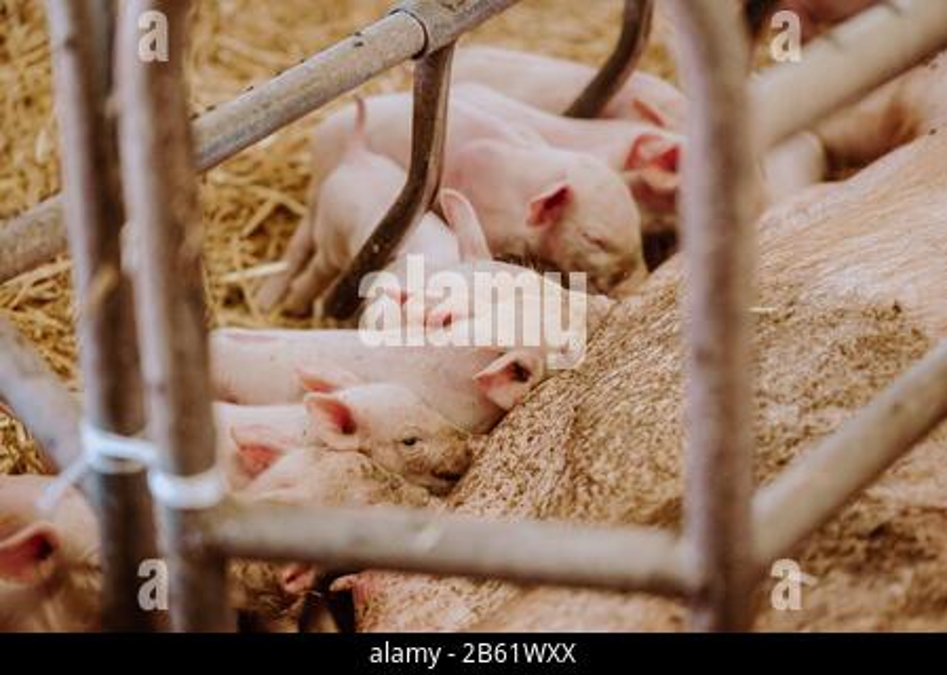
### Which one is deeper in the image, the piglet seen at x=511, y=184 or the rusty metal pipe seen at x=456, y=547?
piglet

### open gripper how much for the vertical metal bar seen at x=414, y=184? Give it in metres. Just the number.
0.03

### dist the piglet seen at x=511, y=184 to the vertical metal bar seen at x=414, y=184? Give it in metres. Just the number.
0.22

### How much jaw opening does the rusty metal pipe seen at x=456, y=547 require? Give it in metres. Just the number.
0.03

